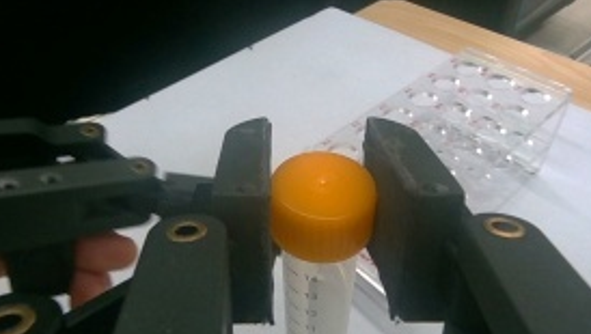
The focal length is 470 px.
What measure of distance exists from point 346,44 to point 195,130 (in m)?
0.191

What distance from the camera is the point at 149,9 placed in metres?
0.965

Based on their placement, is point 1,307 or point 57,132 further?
point 57,132

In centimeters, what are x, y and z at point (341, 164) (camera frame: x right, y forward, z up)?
(0.9, 9.6, 0.0)

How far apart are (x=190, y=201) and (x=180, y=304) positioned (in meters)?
0.075

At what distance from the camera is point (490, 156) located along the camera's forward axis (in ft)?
0.851

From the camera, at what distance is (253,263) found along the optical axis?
0.251ft

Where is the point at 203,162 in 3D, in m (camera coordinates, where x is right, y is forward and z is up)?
(-0.073, 0.370, 0.003)

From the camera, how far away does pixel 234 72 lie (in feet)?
1.521

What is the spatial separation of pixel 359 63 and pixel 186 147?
0.191 meters

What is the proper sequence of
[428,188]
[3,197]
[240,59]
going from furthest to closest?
[240,59], [3,197], [428,188]

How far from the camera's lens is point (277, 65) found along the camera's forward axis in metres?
0.467

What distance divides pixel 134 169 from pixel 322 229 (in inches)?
2.65

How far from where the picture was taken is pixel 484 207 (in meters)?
0.312

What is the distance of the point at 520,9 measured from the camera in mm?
1532

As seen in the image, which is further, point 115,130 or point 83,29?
point 83,29

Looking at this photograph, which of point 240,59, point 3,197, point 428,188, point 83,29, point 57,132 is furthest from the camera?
point 83,29

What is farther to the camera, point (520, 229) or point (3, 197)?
point (3, 197)

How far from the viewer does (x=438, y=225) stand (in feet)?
0.254

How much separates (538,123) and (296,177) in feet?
0.767

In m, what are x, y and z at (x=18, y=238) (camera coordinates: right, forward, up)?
(-0.072, 0.120, -0.019)

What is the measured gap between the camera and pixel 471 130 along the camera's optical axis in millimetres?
276

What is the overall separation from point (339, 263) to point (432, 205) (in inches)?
1.01
